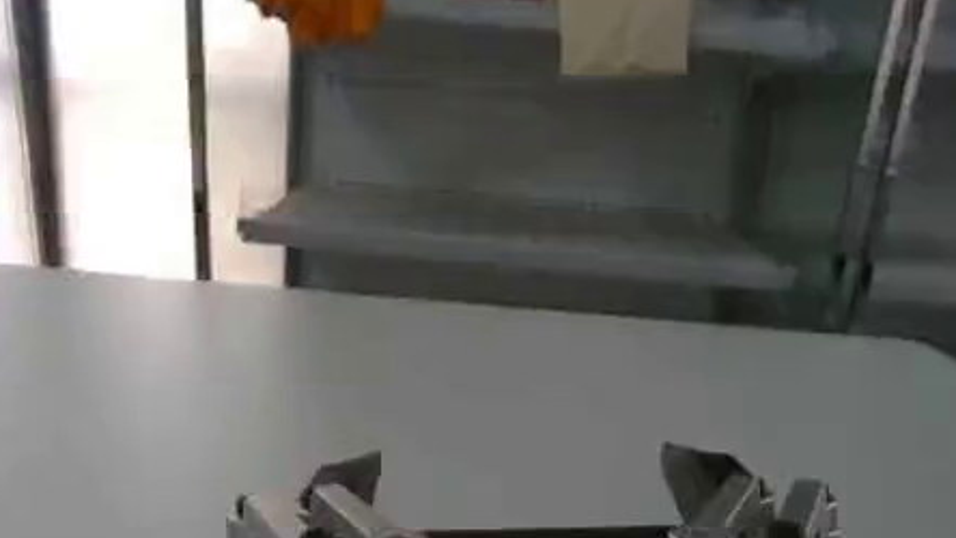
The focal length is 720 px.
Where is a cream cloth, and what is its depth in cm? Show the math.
Pixel: (623, 5)
Edge pixels: (560, 21), (692, 21)
Span in pixels = 692 - 560 = 132 px
Physical span ≈ 19.5 cm
Distance from the camera = focal length * physical span / span in pixels = 720 * 19.5 / 132 = 106.4 cm
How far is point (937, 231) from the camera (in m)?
1.488
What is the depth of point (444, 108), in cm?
145.9
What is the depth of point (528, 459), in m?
0.376
